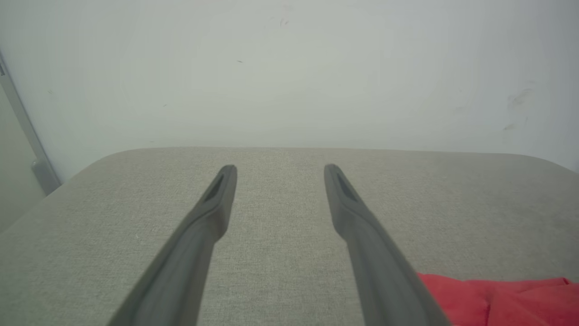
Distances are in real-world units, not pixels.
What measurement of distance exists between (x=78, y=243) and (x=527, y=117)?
111.4 centimetres

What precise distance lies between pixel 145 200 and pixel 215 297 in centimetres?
18.8

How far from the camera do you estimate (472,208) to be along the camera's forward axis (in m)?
0.32

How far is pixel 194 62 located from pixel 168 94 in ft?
0.39

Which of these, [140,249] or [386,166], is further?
[386,166]

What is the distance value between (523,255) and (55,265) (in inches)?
20.94

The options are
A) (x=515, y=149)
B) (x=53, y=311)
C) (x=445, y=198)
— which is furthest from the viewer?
(x=515, y=149)

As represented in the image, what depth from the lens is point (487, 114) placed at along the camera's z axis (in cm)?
66.3

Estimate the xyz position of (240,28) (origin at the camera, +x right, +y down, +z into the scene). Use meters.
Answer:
(-0.113, -0.300, 0.518)

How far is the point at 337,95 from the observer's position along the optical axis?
607 millimetres

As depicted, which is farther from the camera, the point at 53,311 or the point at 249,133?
the point at 249,133

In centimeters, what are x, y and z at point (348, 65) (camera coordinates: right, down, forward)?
(15.5, -23.2, 57.1)

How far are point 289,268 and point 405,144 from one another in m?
0.61

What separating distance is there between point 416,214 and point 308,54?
43.5 cm

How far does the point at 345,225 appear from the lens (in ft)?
0.27

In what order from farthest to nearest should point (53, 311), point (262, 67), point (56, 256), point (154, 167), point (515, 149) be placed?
point (515, 149) → point (262, 67) → point (154, 167) → point (56, 256) → point (53, 311)

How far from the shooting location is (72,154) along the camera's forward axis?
2.185 ft

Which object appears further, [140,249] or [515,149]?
[515,149]

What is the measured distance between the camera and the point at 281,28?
522 mm

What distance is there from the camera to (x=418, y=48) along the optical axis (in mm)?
561

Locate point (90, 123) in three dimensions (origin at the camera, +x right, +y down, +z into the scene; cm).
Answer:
(-56.8, -9.1, 61.8)

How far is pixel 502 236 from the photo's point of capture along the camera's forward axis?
276 millimetres

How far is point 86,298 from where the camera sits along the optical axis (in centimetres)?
19.3
